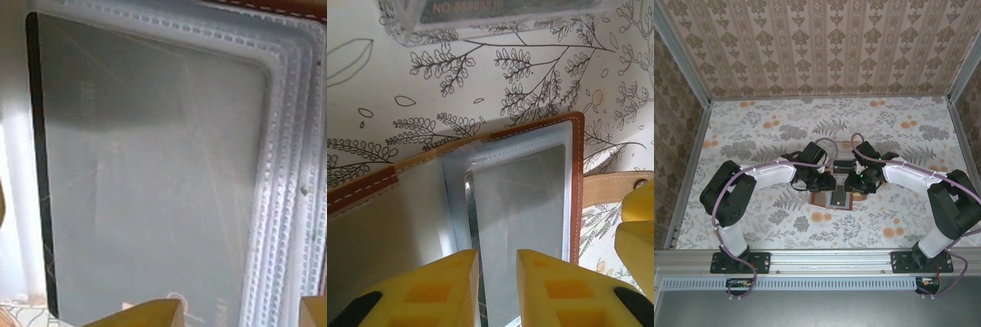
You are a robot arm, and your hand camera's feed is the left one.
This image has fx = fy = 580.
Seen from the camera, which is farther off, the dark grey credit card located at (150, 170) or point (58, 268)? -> point (58, 268)
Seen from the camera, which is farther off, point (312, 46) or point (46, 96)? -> point (46, 96)
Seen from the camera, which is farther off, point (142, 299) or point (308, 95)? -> point (142, 299)
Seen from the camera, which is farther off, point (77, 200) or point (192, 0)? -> point (77, 200)
